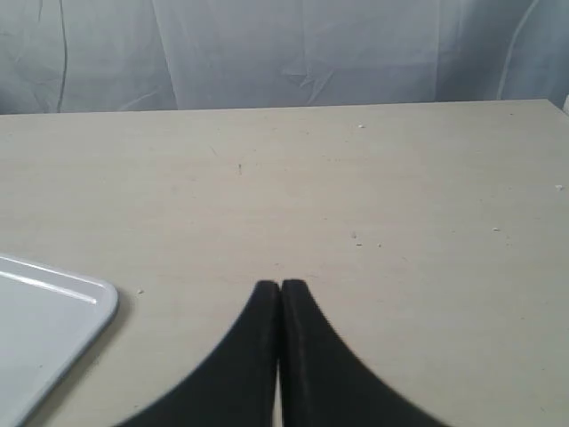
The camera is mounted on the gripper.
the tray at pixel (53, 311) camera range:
0.35 m
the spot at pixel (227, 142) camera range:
0.59 m
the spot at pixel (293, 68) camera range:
0.79 m
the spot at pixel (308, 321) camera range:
0.09 m
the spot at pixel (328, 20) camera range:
0.74 m
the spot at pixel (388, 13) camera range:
0.73 m
